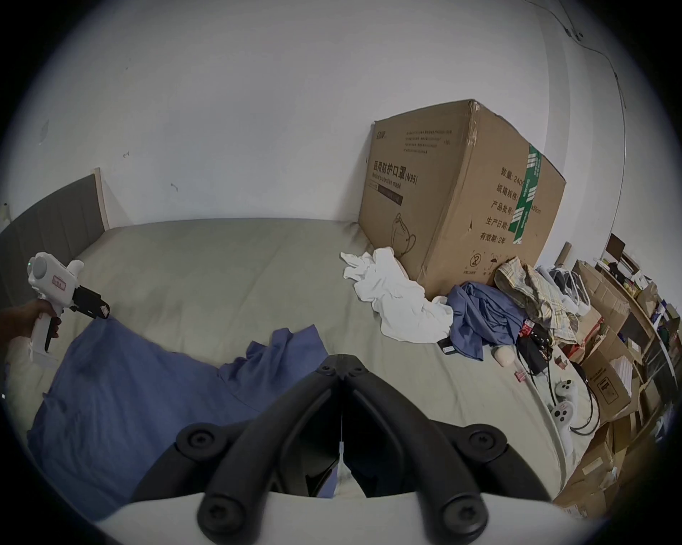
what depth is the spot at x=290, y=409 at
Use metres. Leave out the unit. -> 0.062
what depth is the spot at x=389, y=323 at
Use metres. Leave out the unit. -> 0.386
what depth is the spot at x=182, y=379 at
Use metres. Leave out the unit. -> 0.219
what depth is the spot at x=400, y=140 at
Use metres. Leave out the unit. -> 0.544
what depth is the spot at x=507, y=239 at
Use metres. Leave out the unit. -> 0.432
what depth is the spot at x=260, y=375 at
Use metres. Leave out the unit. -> 0.247
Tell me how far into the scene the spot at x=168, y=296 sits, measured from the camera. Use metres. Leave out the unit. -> 0.367
